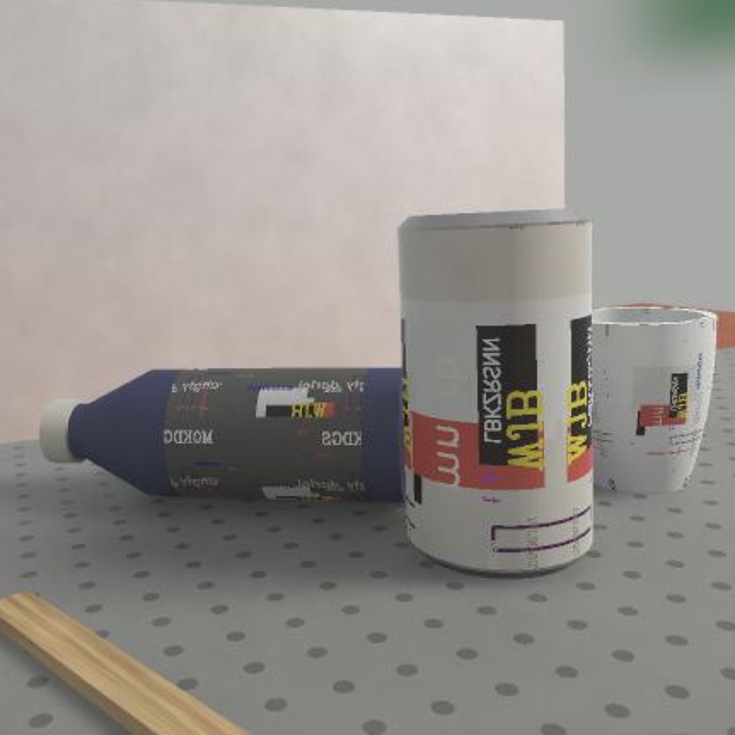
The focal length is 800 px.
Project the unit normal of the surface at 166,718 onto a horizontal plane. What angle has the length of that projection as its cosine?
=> 90°
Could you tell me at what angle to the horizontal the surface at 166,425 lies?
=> 70°
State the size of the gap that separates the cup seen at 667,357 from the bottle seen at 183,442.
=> 7.0cm
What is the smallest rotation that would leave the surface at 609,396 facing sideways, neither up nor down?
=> 6°
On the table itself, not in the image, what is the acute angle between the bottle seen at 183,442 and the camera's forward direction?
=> 82°
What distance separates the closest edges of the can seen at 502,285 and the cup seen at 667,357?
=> 3.8cm
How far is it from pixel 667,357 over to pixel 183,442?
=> 20.1cm
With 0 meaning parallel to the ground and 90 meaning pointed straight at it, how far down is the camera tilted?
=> 10°
